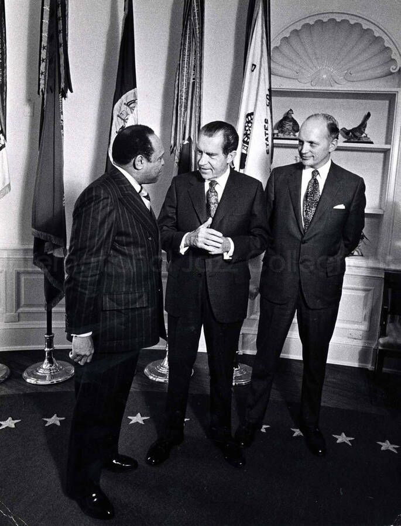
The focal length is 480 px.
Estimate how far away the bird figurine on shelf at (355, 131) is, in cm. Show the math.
Opposite edges: (343, 140), (372, 140)
Physical size ~ 20.3 cm
Size in the image = 372 - 343 = 29 px
Depth = focal length * physical size / size in the image = 480 * 20.3 / 29 = 336.0 cm
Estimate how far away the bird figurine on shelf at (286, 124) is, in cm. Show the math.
Opposite edges: (290, 108), (290, 139)
Physical size ~ 21.3 cm
Size in the image = 139 - 108 = 31 px
Depth = focal length * physical size / size in the image = 480 * 21.3 / 31 = 329.8 cm
